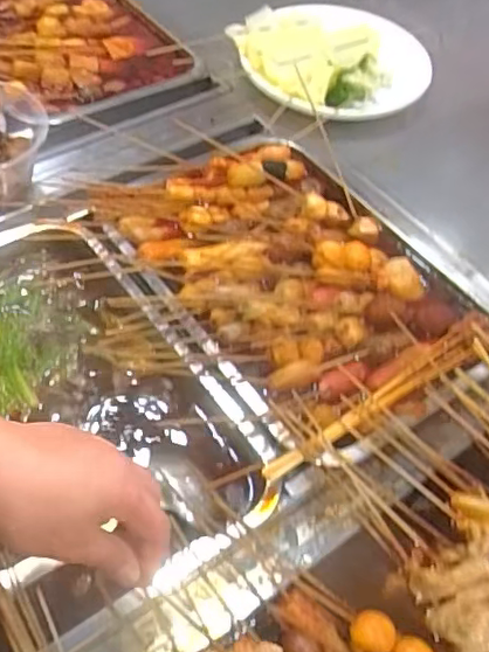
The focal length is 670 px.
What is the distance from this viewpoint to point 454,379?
0.671 metres

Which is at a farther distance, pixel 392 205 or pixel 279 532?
pixel 392 205

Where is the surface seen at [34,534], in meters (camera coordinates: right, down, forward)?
(-0.116, 0.115, 0.358)

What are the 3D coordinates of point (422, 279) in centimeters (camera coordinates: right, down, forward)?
(18.5, -4.9, 74.9)

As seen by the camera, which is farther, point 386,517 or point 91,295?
point 91,295

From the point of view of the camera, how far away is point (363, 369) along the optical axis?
0.659m

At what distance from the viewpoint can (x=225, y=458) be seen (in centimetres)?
60.1

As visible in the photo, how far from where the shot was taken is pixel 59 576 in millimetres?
514

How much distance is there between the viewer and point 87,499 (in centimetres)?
36.8

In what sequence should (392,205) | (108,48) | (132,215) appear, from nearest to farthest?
(132,215), (392,205), (108,48)

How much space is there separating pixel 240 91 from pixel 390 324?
1.363 ft

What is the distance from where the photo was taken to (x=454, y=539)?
1.891 feet

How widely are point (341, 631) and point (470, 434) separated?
0.216 m

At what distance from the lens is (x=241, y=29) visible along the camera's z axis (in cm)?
93.0

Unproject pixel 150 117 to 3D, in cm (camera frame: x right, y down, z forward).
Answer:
(-12.2, -26.8, 85.5)

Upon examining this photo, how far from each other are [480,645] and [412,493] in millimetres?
123

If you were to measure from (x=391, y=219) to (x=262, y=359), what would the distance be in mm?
281

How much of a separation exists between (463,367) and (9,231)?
478 mm

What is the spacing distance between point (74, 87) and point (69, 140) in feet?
0.402

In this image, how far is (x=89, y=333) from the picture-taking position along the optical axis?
0.657 meters

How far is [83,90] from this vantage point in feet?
2.902

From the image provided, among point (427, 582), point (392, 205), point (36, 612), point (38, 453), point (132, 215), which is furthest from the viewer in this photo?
point (392, 205)

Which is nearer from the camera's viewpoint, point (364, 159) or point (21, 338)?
point (21, 338)
